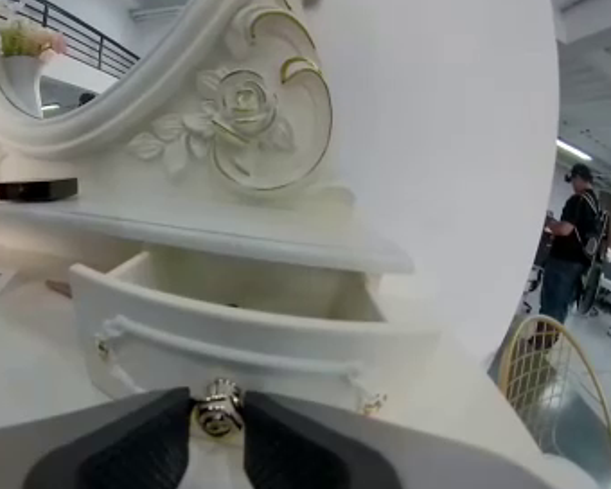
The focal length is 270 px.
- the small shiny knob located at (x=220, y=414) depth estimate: 8.9 centimeters.
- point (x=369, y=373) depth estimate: 11.3 centimeters.
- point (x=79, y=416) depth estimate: 5.4 centimeters.
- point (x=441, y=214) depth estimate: 30.4 centimeters.
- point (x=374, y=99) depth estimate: 26.1 centimeters.
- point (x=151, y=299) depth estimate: 9.5 centimeters.
